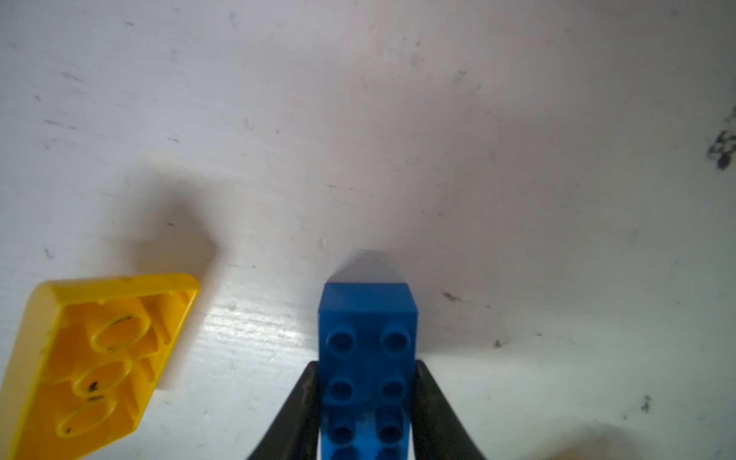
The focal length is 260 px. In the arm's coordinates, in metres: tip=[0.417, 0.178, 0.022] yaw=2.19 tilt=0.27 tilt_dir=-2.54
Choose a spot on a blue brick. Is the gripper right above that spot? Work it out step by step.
Blue brick: at (368, 315)
Going straight down, the gripper lands at: (367, 374)
Offset right in the image ≈ 0.000 m
Offset up in the image ≈ 0.028 m
Image right, in the arm's axes = (cos(yaw), sin(yaw)) = (cos(2.19), sin(2.19)) = (-0.580, 0.814)
Image up, in the arm's axes = (-sin(yaw), cos(yaw)) = (-0.814, -0.580)
Move = offset right · image right + offset up · image up = 0.000 · (-0.580, 0.814) + 0.028 · (-0.814, -0.580) = (-0.023, -0.016) m
New position = tip + move = (0.417, 0.178) + (-0.023, -0.016) = (0.394, 0.162) m
Distance to move = √((-0.023)² + (-0.016)²) = 0.028 m
Lined up (within 0.02 m)? 0.028 ≥ 0.02, so no
